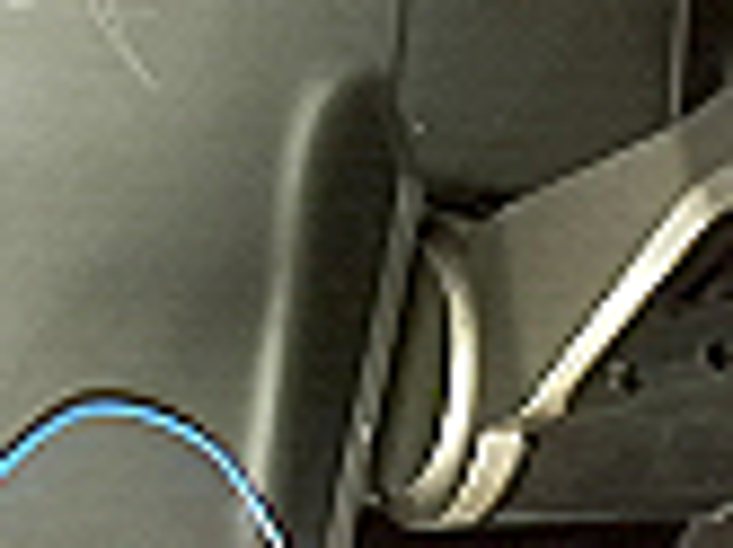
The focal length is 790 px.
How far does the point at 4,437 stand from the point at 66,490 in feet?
0.100

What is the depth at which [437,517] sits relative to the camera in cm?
29.1

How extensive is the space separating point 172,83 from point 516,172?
17.5 cm

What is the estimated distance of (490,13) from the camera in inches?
15.47

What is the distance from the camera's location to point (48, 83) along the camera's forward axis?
29.7 cm

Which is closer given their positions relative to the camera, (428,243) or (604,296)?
(604,296)

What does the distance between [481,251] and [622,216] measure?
6.2cm

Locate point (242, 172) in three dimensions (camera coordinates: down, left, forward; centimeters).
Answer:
(-4.0, 4.8, 32.4)

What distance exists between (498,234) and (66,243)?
0.159 m

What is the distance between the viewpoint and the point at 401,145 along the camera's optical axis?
313 mm

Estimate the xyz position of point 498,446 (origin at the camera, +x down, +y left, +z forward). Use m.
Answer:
(0.060, -0.046, 0.270)

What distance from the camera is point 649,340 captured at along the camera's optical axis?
0.229 metres

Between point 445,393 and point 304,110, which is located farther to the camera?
point 304,110

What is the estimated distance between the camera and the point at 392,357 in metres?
0.320

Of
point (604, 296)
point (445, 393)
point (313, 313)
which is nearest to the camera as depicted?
point (604, 296)

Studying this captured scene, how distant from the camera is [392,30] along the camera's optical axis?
34.1cm

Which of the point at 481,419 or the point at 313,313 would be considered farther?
the point at 313,313

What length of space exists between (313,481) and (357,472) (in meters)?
0.021

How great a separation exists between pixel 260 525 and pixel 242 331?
0.085 m

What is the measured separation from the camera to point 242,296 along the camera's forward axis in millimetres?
329

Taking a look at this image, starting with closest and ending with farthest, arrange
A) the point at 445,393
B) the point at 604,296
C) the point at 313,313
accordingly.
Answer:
the point at 604,296, the point at 445,393, the point at 313,313

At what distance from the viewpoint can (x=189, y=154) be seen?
1.039 feet

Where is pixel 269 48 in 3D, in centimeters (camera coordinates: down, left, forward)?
(-9.0, 3.8, 32.4)
